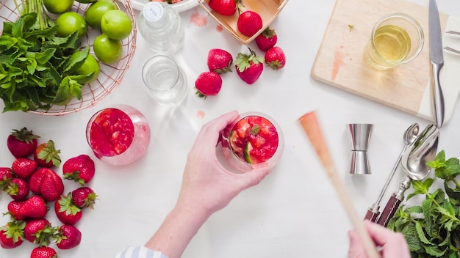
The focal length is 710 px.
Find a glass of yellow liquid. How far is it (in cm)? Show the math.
Pixel: (394, 42)
Edge pixels: (368, 63), (417, 22)
Span in the image = sqrt((417 - 368)^2 + (63 - 22)^2) = 64 px
Real span ≈ 9.7 cm
Distance = focal length * real span / span in the image = 710 * 9.7 / 64 = 107.6 cm
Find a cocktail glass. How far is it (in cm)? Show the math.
Pixel: (250, 143)
Edge pixels: (217, 158), (281, 129)
Span in the image = sqrt((281 - 217)^2 + (158 - 129)^2) = 70 px
Real span ≈ 10.0 cm
Distance = focal length * real span / span in the image = 710 * 10.0 / 70 = 101.4 cm
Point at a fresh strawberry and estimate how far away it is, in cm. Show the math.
Pixel: (28, 208)
Edge pixels: (8, 210), (47, 207)
Span in the image = sqrt((47 - 8)^2 + (210 - 207)^2) = 39 px
Real span ≈ 5.9 cm
Distance = focal length * real span / span in the image = 710 * 5.9 / 39 = 107.4 cm
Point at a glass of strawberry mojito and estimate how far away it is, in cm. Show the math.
Pixel: (118, 135)
Edge pixels: (86, 133), (149, 136)
Span in the image = sqrt((149 - 86)^2 + (136 - 133)^2) = 63 px
Real span ≈ 9.3 cm
Distance = focal length * real span / span in the image = 710 * 9.3 / 63 = 104.8 cm
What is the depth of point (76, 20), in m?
1.043
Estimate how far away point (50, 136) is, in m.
1.098
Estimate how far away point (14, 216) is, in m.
1.067
